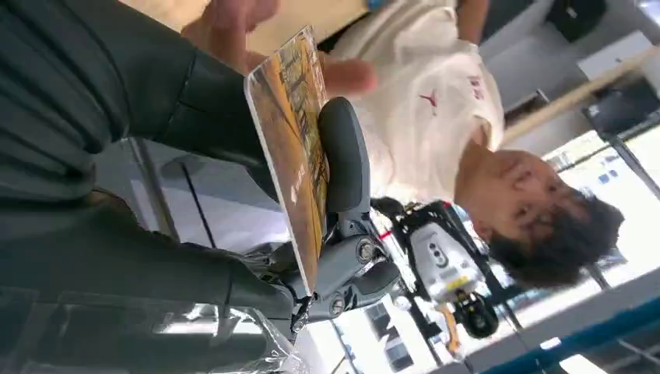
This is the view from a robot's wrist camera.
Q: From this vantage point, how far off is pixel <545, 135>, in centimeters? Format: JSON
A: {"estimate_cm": 247.4}
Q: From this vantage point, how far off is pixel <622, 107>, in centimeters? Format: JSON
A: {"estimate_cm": 223.0}
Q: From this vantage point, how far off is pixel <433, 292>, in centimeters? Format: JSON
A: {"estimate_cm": 174.9}
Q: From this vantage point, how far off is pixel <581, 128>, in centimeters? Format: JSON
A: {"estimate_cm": 239.6}
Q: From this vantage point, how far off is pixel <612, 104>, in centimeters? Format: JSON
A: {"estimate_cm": 223.9}
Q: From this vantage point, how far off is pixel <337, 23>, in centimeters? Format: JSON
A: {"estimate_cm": 61.1}
